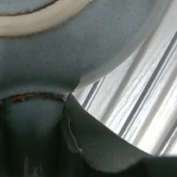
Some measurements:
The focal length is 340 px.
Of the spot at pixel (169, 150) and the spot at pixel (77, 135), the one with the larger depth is the spot at pixel (169, 150).
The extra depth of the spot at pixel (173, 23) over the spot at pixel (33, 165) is 11.2 cm.
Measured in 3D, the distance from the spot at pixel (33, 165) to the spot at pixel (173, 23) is 14.7 cm.
